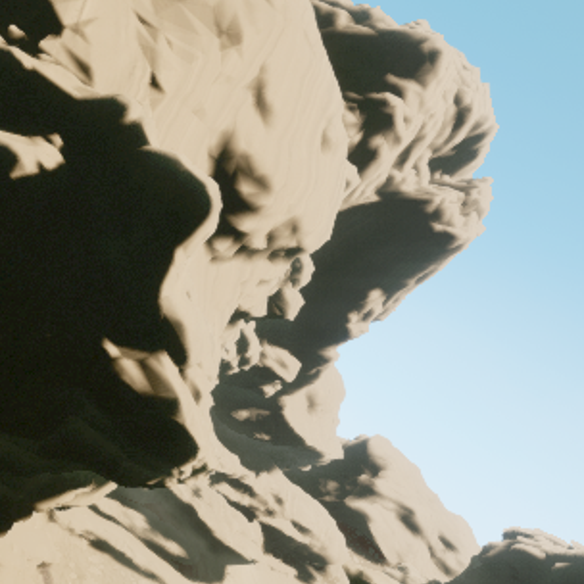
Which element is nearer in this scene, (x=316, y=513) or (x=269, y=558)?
(x=269, y=558)

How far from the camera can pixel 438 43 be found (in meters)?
48.7

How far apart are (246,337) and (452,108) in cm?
2444

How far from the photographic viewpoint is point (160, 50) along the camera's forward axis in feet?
60.4

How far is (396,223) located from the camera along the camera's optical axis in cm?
5444

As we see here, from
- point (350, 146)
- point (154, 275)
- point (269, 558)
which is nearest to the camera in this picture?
point (154, 275)

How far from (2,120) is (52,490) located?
1837cm

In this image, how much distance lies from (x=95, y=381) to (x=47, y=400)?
1744mm

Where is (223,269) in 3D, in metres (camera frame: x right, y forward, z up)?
(-2.90, 25.08, 0.78)

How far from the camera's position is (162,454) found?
12.8 m

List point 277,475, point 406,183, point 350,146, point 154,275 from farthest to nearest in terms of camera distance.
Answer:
1. point 277,475
2. point 406,183
3. point 350,146
4. point 154,275

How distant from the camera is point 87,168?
44.6 ft

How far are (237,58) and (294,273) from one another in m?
18.7

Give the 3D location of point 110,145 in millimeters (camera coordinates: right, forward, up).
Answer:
(-4106, 13753, 3203)

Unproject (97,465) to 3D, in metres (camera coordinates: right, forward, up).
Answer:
(-5.10, 15.02, -4.55)

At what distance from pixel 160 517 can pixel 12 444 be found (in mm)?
34973

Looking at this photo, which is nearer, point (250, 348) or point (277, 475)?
point (250, 348)

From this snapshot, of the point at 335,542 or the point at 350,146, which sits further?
the point at 335,542

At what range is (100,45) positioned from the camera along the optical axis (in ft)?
53.0

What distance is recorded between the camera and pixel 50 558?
34.6m

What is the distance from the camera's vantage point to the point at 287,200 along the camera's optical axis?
25.6 metres

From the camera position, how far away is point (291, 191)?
25.8 meters

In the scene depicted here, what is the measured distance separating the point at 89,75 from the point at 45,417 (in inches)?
330
